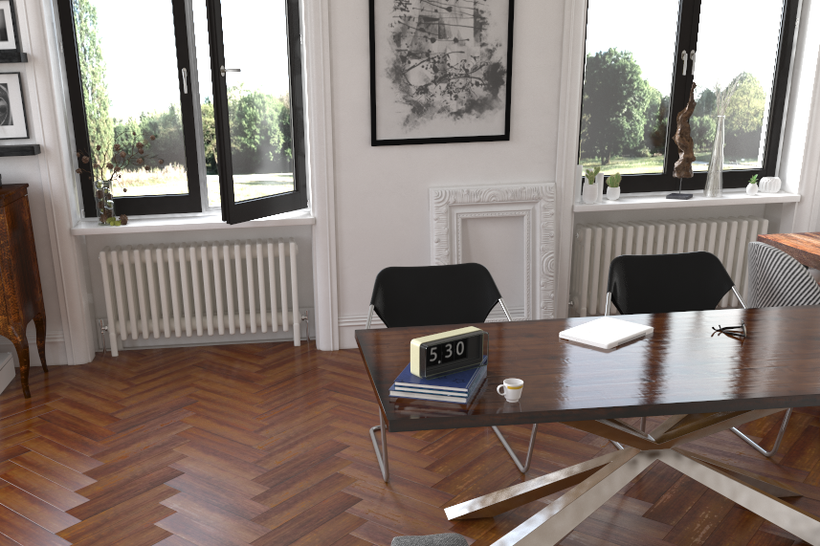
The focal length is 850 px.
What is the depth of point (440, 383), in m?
2.92
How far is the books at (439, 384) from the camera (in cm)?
293.6
